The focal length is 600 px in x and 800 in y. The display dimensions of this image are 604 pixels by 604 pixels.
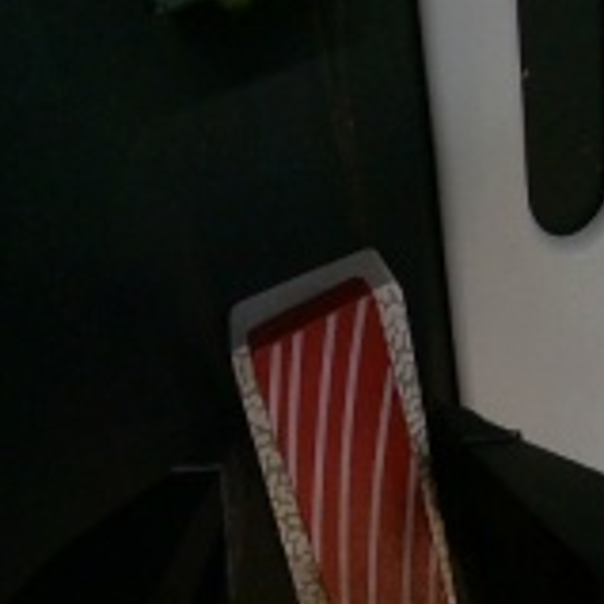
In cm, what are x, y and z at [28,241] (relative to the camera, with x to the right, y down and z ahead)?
(-5.7, -0.9, 12.8)

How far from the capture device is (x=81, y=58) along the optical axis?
120mm

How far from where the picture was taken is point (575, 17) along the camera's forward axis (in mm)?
125

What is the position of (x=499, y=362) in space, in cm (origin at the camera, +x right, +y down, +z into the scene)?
(4.8, 1.1, 14.3)

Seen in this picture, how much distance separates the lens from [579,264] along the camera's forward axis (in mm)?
139

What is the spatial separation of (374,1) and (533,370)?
7.5cm

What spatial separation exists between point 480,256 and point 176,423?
7.6cm

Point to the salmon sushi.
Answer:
[351,510]

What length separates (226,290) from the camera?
0.437 ft

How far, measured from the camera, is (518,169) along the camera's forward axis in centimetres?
13.2

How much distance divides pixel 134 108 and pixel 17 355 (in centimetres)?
4.9

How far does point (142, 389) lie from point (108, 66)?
2.07 inches

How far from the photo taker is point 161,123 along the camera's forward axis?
12.4 centimetres

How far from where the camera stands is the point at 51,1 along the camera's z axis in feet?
0.384

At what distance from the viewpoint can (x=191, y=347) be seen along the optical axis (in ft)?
0.446
